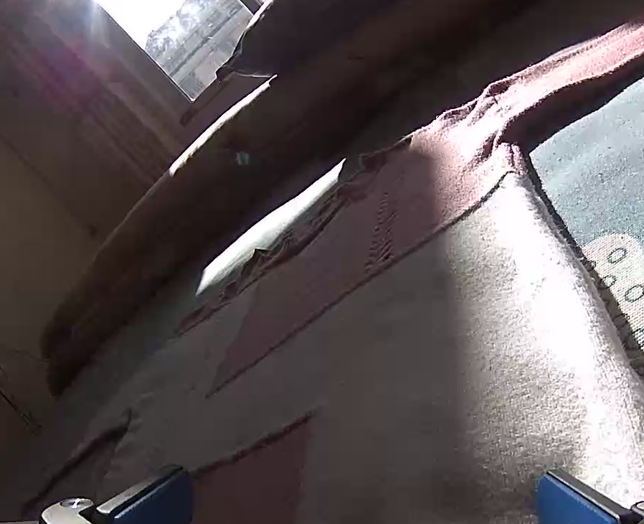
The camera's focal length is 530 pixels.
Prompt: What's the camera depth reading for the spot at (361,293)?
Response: 33.9 cm

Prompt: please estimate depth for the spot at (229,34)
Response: 271.4 cm

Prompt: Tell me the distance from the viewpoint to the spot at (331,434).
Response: 23.8 cm

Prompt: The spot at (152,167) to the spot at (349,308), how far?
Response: 272.2 cm

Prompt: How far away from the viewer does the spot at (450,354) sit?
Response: 22.2 cm

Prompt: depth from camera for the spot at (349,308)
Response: 33.6 cm

